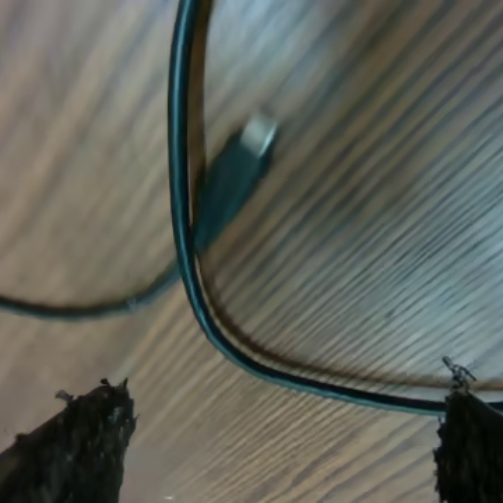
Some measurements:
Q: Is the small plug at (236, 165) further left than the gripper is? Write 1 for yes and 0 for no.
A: 1
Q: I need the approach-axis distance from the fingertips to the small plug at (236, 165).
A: 0.043 meters
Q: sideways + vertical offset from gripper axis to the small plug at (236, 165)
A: left 0.014 meters, up 0.042 meters
